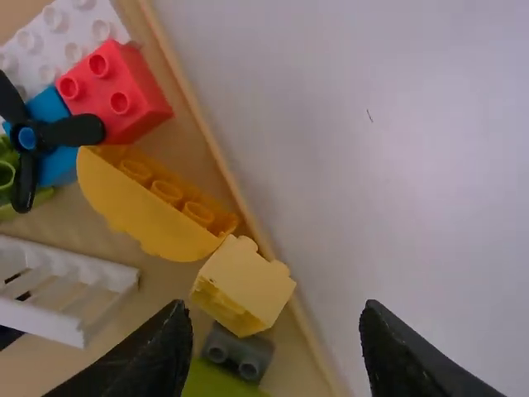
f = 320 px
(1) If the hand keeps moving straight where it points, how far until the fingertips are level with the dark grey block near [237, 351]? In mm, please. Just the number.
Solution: 29
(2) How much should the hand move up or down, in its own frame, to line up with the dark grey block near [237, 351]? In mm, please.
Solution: down 50
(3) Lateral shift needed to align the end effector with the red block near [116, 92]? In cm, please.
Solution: left 6.0
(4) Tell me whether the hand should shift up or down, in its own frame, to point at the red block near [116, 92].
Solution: up
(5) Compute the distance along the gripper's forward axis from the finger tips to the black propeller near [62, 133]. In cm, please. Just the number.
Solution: 5.6
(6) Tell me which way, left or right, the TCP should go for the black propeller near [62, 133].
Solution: left
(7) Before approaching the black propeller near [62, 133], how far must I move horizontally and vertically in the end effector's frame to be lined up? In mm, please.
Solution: left 84, up 41
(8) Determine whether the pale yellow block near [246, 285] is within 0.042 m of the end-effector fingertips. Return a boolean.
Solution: True
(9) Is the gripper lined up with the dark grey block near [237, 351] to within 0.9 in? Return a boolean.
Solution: False
